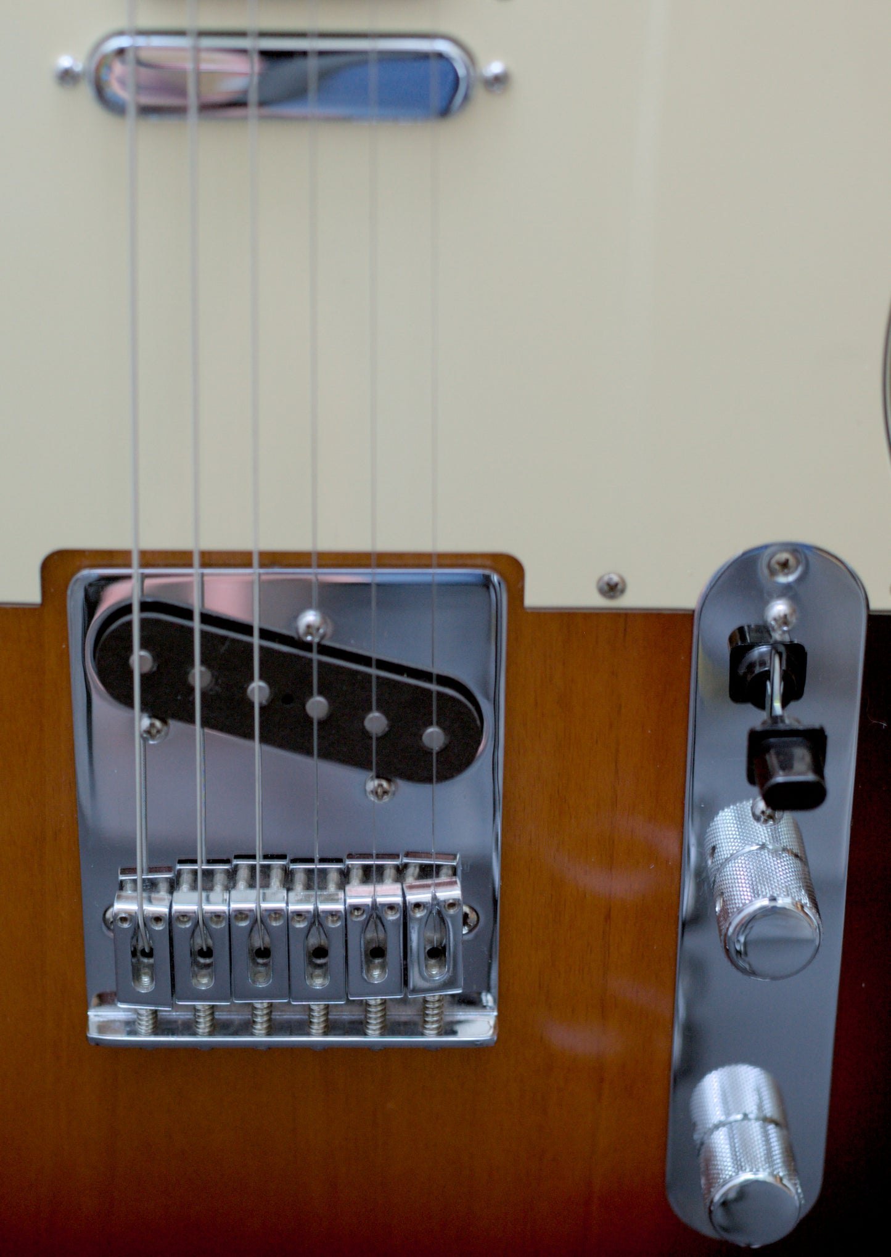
width across the chrome hardware seen at (x=762, y=881)	0.031 metres.
grip width for the chrome bridge plate seen at (x=348, y=814)	0.079 metres.
physical length of the black bridge pickup	0.074 metres.
the black switch tip breadth	0.014 metres.
width across the tone knob seen at (x=745, y=1155)	0.018 metres.
the black bridge pickup camera distance	0.300 metres.
